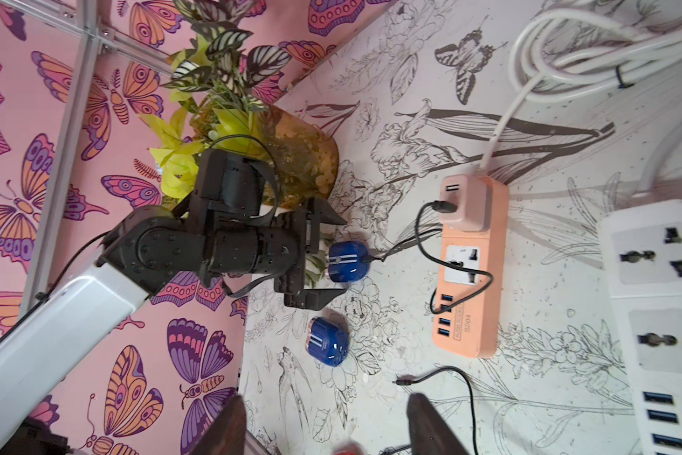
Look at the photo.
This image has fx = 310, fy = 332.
Question: Relative to the hand, does the pink adapter @ (465, 201) fall on the left or right?
Answer: Right.

Question: how much further does the gripper need to advance to be level with the white power strip @ (671, 329)
(in cm)
Answer: 8.6 centimeters.

Question: Could you tell me how far to the left or right the orange power strip @ (485, 320) is from the fingers? (in cm)
Answer: Right: 14.2 centimeters.

Question: Looking at the image, is the white power strip @ (671, 329) situated on the gripper's left or right?
Answer: Right.

Question: How far forward of the tool tip is the pink adapter @ (465, 201), along the tool axis? (in cm)
Answer: 18.5 centimeters.

